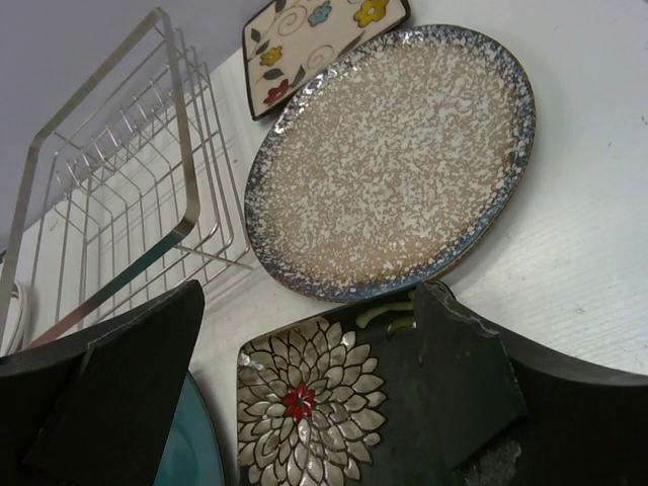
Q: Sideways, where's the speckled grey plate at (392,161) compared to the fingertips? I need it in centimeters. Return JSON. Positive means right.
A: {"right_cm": 6.4}
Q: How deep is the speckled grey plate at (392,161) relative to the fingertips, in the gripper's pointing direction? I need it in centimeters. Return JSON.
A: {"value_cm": 19.8}
